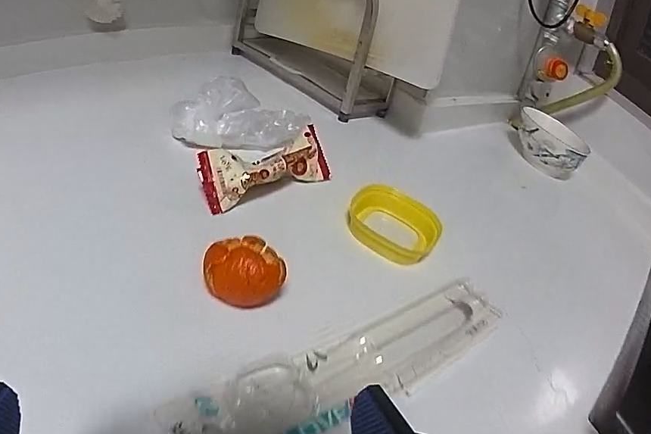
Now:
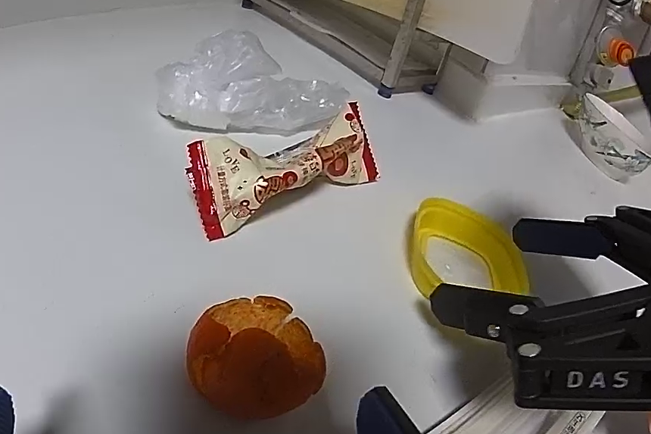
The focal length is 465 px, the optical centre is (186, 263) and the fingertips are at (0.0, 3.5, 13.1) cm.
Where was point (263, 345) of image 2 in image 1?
[249, 256]
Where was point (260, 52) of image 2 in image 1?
[244, 92]
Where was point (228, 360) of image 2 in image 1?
[227, 266]
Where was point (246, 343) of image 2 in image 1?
[238, 255]
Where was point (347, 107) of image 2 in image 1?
[306, 128]
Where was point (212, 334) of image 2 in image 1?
[217, 251]
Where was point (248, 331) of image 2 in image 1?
[240, 248]
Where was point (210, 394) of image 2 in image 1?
[217, 290]
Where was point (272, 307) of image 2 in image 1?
[254, 242]
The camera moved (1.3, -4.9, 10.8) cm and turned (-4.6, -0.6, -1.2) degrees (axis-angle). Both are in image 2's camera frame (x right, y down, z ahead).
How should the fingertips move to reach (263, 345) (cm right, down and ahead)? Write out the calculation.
Same point in image 1: (249, 256)
Lens distortion: small
Without the rotation = (249, 256) rotated by (4.6, 0.6, 1.2) degrees = (255, 220)
Disparity in y = 220 - 345 = -125 px
Pixels from centre = 220 - 263 = -43 px
Depth = (focal length · move down - pixels from centre · move ahead) / disparity = (465 · (-4.9) - (-43) · 10.8) / (-125) = (-2278.5 - (-464.4)) / (-125) = -1814.1 / (-125) = 14.5 cm
Right of the camera = (x - centre x) · depth / focal length = (263 - 186) · 14.5 / 465 = 2.4 cm
Down from the camera = (y - centre y) · depth / focal length = (345 - 263) · 14.5 / 465 = 2.6 cm
From the fingertips = (right, down, depth) - fingertips = (2.4, 2.6, 14.5) - (0.0, 3.5, 13.1) = (2.4, -0.9, 1.4) cm
Between the fingers? no
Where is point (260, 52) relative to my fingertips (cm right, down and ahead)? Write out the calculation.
Same point in image 1: (244, 92)
Lens distortion: too large to triangulate
Estimated depth ≈ 26.1 cm
Right of the camera ≈ 4.5 cm
Down from the camera ≈ -12.9 cm
From the fingertips = (right, down, depth) - fingertips = (4.5, -12.9, 26.1) - (0.0, 3.5, 13.1) = (4.5, -16.4, 13.0) cm
Between the fingers? no
